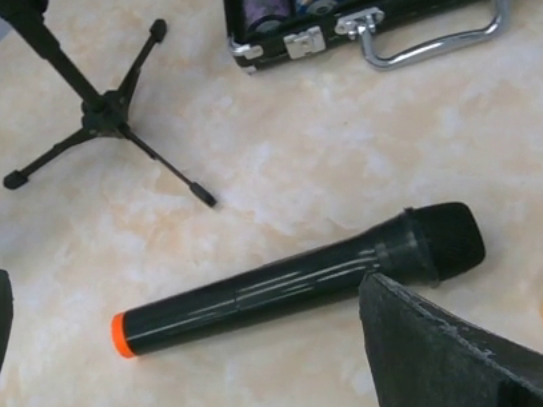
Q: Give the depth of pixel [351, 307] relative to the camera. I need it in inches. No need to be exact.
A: I'd say 15in.
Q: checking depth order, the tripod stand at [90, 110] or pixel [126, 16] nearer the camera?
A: The tripod stand at [90, 110] is in front.
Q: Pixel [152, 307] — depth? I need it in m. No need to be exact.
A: That's 0.39m.
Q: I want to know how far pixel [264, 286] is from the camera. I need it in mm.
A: 366mm from the camera.
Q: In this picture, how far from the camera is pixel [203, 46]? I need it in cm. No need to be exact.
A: 53cm or so.
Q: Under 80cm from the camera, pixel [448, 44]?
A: yes
